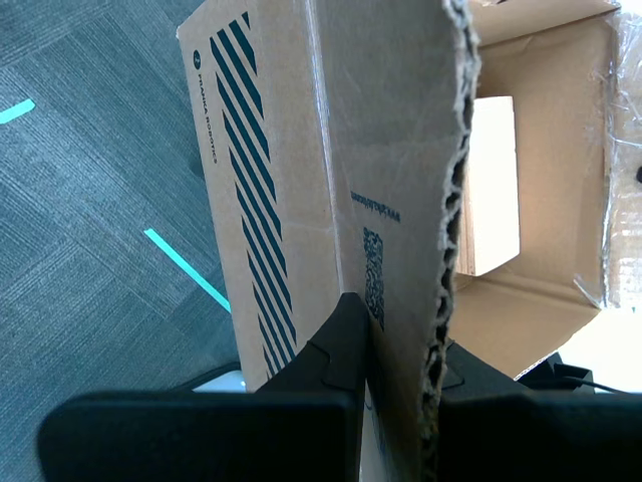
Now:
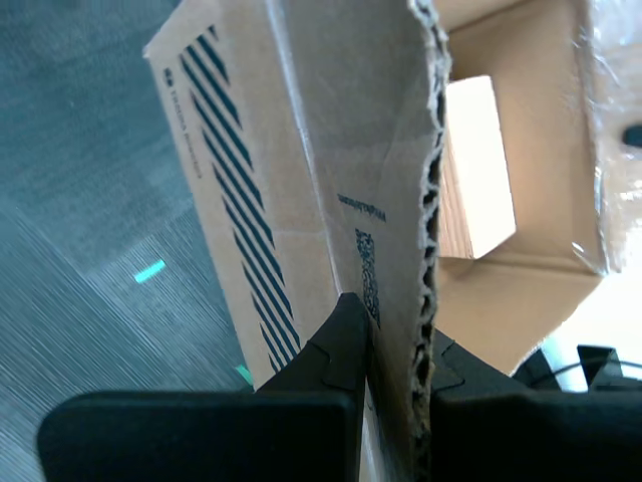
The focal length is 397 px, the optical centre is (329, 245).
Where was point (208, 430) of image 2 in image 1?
on the gripper
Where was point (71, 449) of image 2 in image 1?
on the gripper
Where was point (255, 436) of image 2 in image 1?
on the gripper
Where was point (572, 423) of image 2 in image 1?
on the gripper
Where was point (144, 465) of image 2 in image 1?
on the gripper
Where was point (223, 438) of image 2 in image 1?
on the gripper
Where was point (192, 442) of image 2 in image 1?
on the gripper
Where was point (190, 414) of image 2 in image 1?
on the gripper
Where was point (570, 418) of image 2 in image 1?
on the gripper
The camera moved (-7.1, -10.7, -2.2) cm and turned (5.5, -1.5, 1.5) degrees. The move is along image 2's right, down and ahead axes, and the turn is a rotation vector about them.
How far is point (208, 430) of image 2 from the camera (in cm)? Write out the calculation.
Same point in image 1: it moves with the camera, so can't triangulate
Depth by eye: about 3.4 cm
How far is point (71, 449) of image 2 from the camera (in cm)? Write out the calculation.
Same point in image 1: it moves with the camera, so can't triangulate
Depth by eye: about 3.5 cm
